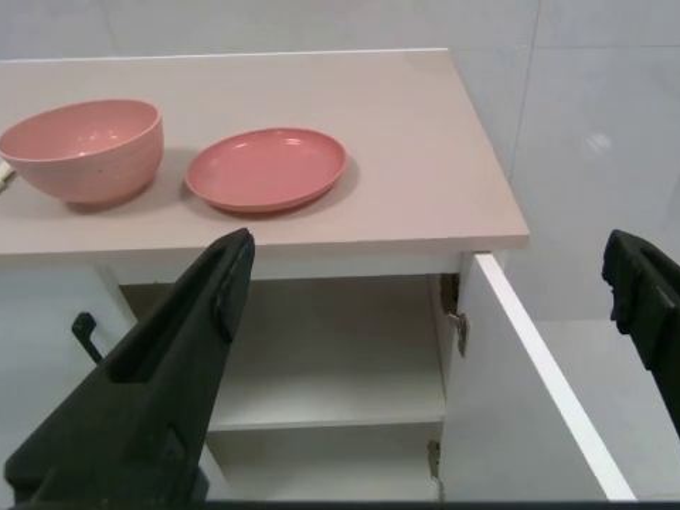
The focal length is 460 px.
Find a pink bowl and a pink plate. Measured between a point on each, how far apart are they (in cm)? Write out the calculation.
Pink bowl: pixel (88, 160), depth ≈ 41.8 cm
Pink plate: pixel (265, 170), depth ≈ 52.5 cm
Offset across the image ≈ 13.2 cm
Depth offset = 52.5 − 41.8 = 10.7 cm
Distance = √(offset across the image² + depth offset²) = √(13.2² + 10.7²) = 17.0 cm
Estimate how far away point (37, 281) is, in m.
0.453
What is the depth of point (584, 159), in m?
1.075
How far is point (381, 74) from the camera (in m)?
0.768
